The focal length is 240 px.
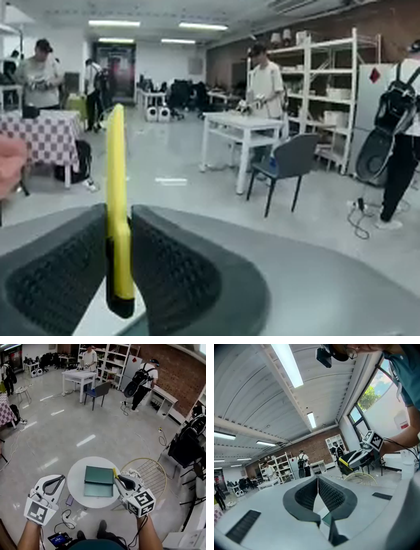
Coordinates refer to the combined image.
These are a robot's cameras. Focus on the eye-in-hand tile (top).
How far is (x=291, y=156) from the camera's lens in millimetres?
3395

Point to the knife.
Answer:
[119,193]

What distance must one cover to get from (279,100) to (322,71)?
2514 mm

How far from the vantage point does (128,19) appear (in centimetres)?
680.0

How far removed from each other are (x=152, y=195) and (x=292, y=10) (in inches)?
267.67

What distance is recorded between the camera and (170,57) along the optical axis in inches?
314.81

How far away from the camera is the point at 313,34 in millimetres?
6539

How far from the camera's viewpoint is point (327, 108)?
21.606ft

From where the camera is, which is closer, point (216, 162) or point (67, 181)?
point (67, 181)

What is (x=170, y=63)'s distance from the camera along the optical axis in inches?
318.12

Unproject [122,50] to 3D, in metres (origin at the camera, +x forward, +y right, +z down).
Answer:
(7.351, -2.893, -4.087)

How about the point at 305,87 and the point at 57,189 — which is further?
the point at 305,87

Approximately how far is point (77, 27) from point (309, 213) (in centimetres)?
860.5

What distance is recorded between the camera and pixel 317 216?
4122 millimetres

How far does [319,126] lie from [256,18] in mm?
4585

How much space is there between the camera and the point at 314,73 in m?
6.465

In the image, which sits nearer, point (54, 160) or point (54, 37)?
point (54, 160)

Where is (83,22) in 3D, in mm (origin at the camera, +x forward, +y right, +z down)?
(6461, -4187, -4957)
